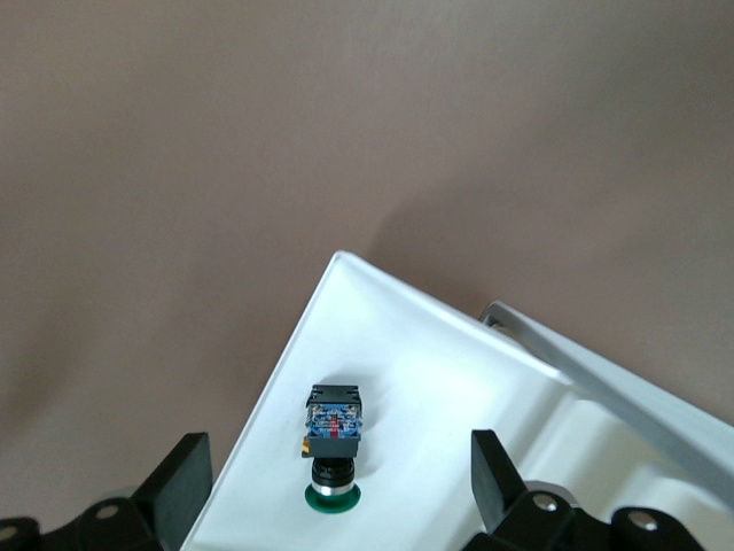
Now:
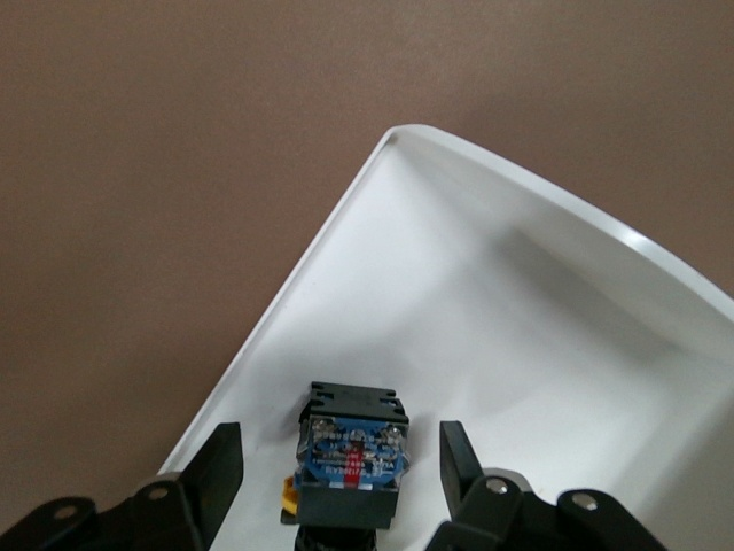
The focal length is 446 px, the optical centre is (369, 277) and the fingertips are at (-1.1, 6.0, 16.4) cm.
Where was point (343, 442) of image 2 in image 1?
[327, 415]
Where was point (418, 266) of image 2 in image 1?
[362, 321]
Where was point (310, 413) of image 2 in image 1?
[309, 403]
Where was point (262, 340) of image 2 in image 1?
[285, 366]
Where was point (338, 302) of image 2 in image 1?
[323, 343]
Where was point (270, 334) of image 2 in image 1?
[289, 363]
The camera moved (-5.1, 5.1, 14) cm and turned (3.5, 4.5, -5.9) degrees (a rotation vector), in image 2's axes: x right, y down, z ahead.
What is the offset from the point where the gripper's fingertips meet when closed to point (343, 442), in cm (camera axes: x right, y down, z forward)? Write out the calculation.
Match in image 1: (327, 415)
Lens distortion: small
Without the rotation = (327, 415) rotated by (-3.5, -4.5, 5.9) degrees = (274, 440)
Shift in x = 274 − 343 = -69 px
Pixels from centre = 274 − 369 = -95 px
Depth = (focal length × move right − pixels from centre × move ahead) / shift = (446 × (-5.1) − (-95) × 14) / (-69) = (-2274.6 − (-1330)) / (-69) = -944.6 / (-69) = 13.7 cm
Right of the camera = (x − centre x) × depth / focal length = (343 − 369) × 13.7 / 446 = -0.8 cm
Down from the camera = (y − centre y) × depth / focal length = (442 − 277) × 13.7 / 446 = 5.1 cm
Offset = (right, down, depth) − fingertips = (-0.8, 5.1, 13.7) − (-1.1, 6.0, 16.4) = (0.3, -0.9, -2.7) cm
Would the fingertips close on that exact spot? maybe
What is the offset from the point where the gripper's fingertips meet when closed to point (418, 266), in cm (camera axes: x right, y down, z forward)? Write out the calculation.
Match in image 1: (362, 321)
Lens distortion: small
Without the rotation = (362, 321) rotated by (-3.5, -4.5, 5.9) degrees = (321, 346)
Shift in x = 321 − 418 = -97 px
Pixels from centre = 321 − 369 = -48 px
Depth = (focal length × move right − pixels from centre × move ahead) / shift = (446 × (-5.1) − (-48) × 14) / (-97) = (-2274.6 − (-672)) / (-97) = -1602.6 / (-97) = 16.5 cm
Right of the camera = (x − centre x) × depth / focal length = (418 − 369) × 16.5 / 446 = 1.8 cm
Down from the camera = (y − centre y) × depth / focal length = (266 − 277) × 16.5 / 446 = -0.4 cm
Offset = (right, down, depth) − fingertips = (1.8, -0.4, 16.5) − (-1.1, 6.0, 16.4) = (2.9, -6.4, 0.1) cm
Would the fingertips close on that exact spot? no
